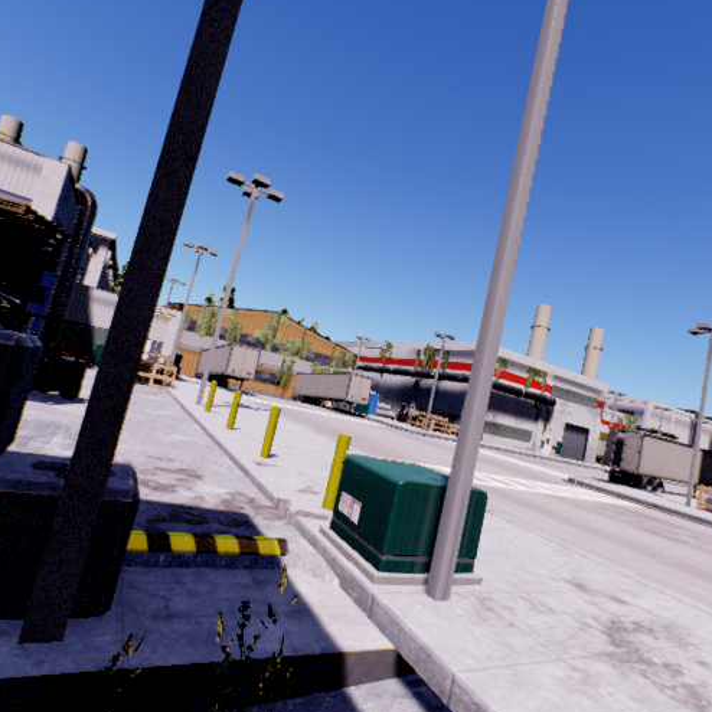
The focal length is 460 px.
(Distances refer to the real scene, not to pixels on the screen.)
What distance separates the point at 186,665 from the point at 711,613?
6.82m

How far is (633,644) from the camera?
460cm

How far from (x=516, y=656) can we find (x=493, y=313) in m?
3.19

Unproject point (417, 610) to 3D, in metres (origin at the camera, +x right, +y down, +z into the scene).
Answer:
(0.59, 2.41, 4.37)

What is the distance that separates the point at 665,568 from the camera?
9.50m

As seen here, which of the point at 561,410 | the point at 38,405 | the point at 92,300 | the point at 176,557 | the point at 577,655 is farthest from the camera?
the point at 561,410

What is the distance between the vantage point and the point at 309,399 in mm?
57238

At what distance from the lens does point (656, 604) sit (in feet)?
19.9

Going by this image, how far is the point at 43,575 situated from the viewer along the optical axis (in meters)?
3.24

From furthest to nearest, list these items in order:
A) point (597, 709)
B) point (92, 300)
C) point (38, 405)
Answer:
point (92, 300) > point (38, 405) > point (597, 709)

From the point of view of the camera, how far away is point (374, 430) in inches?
1303

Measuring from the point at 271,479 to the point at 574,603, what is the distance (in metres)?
5.31

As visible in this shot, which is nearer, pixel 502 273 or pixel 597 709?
pixel 597 709

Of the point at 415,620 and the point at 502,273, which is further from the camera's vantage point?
the point at 502,273

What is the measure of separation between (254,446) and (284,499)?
4947 millimetres

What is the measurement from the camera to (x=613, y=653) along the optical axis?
14.1 ft

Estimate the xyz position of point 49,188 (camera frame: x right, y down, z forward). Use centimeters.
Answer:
(-1522, -838, 2381)

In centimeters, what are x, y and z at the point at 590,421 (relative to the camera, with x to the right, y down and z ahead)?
(3144, 881, 6016)

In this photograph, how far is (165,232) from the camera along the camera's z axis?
138 inches

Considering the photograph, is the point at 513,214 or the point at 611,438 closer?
the point at 513,214

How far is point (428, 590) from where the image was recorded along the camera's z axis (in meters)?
4.78

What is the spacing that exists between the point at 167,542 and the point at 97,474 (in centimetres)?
189

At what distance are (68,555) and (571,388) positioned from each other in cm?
6273
